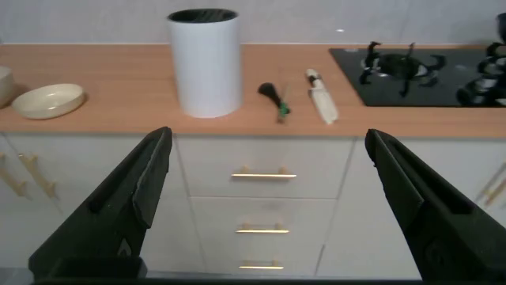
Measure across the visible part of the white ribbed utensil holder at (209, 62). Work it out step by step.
Actual span ≈ 13.2 cm
Endpoints: (173, 65), (240, 60)
Span in pixels = √((240 − 173)² + (65 − 60)²) = 67 px
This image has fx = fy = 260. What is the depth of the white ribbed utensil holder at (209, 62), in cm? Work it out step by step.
Distance from the camera = focal length × actual span ÷ span in pixels = 260 × 13.2 ÷ 67 = 51.2 cm
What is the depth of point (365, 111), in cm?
57.4
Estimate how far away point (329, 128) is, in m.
0.521
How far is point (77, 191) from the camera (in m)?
0.694
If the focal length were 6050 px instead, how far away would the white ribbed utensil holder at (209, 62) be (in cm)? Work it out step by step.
Distance from the camera = focal length × actual span ÷ span in pixels = 6050 × 13.2 ÷ 67 = 1191.9 cm
